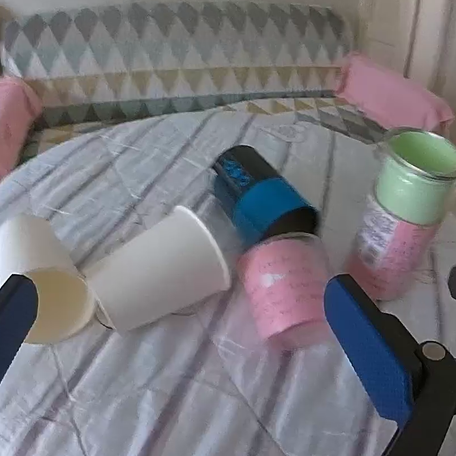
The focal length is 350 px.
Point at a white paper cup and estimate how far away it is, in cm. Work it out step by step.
Pixel: (172, 265)
Opposite edges: (95, 301), (215, 241)
Size in pixels = sqrt((215 - 95)^2 + (301 - 241)^2) = 134 px
True size: about 8.7 cm
Distance from the camera = focal length * true size / size in pixels = 350 * 8.7 / 134 = 22.7 cm
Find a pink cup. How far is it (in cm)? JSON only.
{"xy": [285, 275], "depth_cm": 21.3}
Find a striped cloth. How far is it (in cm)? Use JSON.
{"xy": [178, 428], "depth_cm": 17.2}
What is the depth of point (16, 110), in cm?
107.4
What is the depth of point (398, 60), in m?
2.271
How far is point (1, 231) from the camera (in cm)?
25.2
